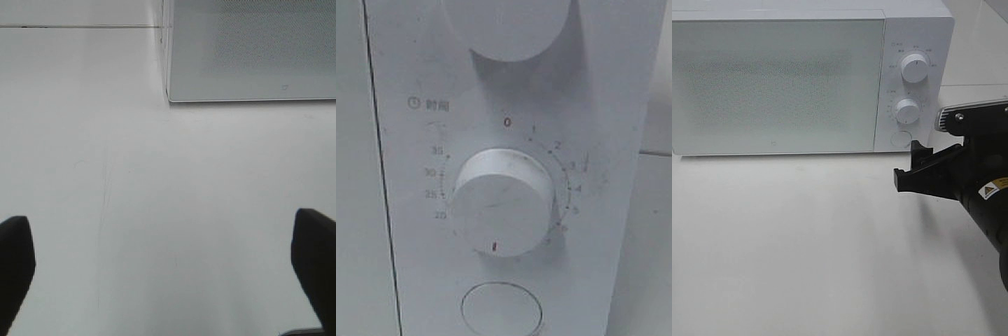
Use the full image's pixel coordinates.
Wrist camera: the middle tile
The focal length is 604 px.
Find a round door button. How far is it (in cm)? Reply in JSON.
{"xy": [501, 313], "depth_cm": 26.6}
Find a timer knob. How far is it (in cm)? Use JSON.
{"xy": [504, 203], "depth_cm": 21.1}
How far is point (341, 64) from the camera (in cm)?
20.4
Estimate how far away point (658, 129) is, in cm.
52.9
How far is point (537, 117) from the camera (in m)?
0.209
